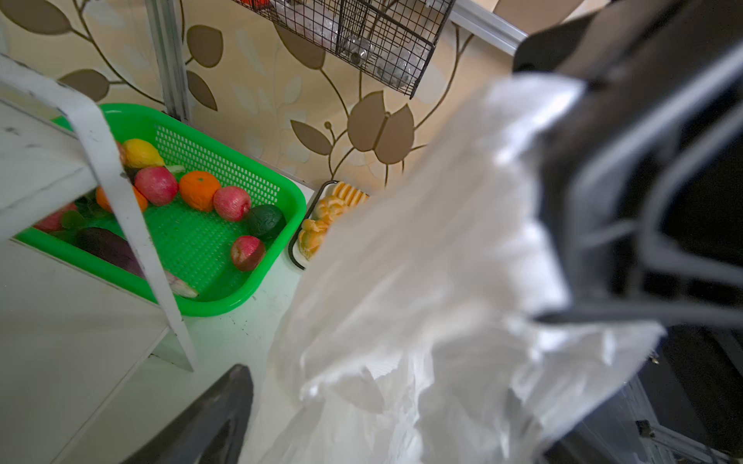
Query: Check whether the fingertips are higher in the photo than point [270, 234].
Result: No.
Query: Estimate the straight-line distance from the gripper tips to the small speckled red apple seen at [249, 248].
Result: Distance is 0.379 m.
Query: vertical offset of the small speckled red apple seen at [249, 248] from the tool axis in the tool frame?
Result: It's 0.122 m down.
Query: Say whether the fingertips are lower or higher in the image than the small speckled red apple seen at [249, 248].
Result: The fingertips are lower in the image.
